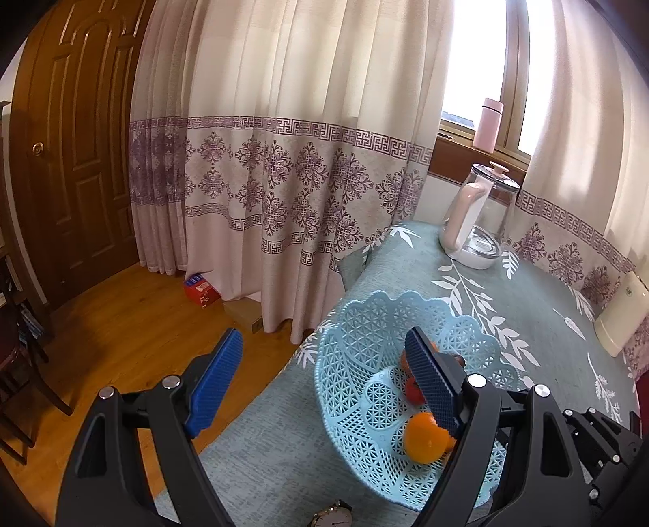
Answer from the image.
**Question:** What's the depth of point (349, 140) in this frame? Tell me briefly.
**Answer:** It's roughly 63.6 centimetres from the lens.

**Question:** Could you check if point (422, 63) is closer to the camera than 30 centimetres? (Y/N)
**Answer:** N.

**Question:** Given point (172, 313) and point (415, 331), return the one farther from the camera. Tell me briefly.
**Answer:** Point (172, 313) is the more distant one.

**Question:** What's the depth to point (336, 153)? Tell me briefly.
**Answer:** The depth is 65.9 centimetres.

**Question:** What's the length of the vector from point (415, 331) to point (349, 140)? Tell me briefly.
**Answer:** Straight line: 65.3 centimetres.

